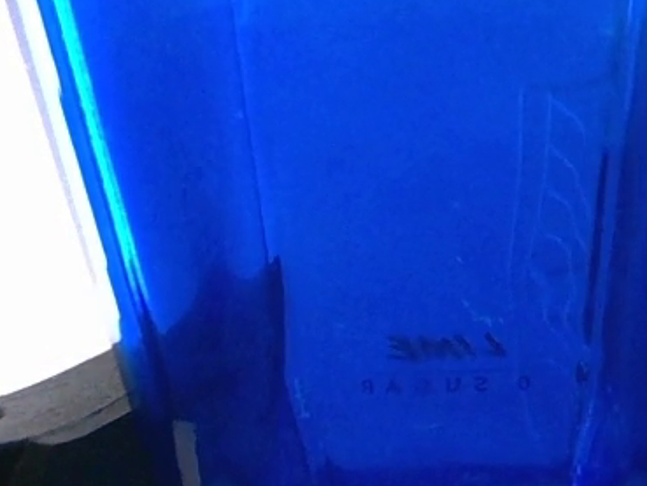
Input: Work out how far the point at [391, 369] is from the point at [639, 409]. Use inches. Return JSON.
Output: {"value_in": 1.0}
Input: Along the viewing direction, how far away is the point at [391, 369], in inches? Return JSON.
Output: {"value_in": 3.1}
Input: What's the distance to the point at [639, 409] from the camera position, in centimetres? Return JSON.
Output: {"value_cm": 7.5}
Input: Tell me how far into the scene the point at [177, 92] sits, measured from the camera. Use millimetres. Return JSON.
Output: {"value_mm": 68}
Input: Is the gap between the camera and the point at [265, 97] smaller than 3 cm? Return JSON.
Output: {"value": false}
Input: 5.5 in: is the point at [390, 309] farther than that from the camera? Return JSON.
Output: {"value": false}
